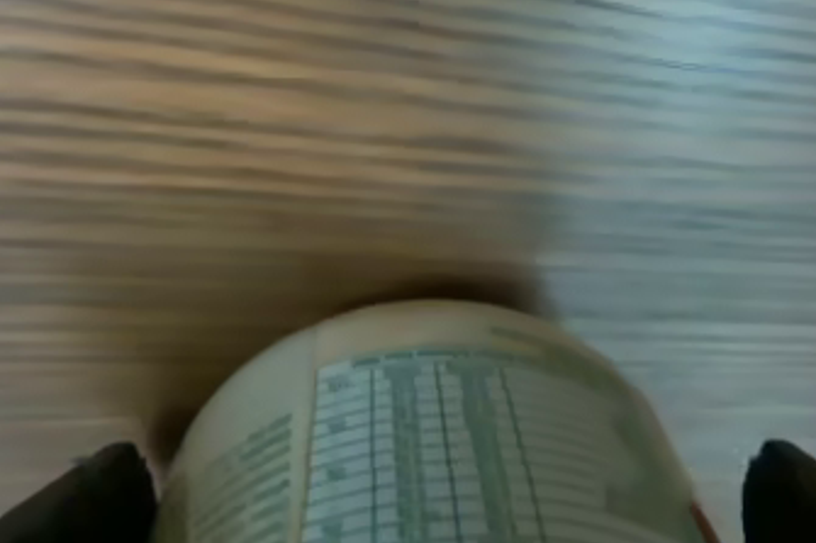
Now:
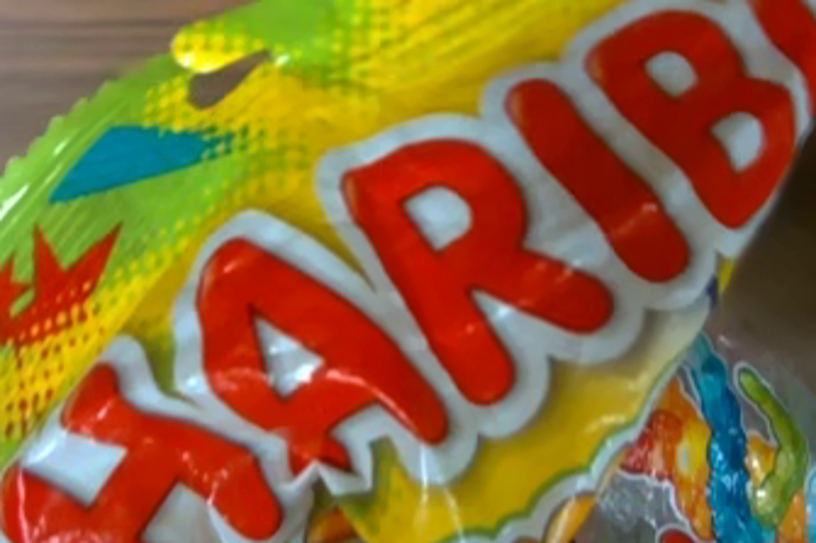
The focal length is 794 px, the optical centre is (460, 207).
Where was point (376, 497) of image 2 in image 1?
moved
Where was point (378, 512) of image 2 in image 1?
moved
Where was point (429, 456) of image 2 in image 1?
moved
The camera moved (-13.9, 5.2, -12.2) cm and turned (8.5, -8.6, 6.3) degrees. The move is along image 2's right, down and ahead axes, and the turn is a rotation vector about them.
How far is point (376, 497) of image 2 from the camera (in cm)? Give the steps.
In image 1: it moved, so can't triangulate
Depth ≈ 7.3 cm
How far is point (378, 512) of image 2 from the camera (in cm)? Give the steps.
In image 1: it moved, so can't triangulate
Depth ≈ 7.3 cm
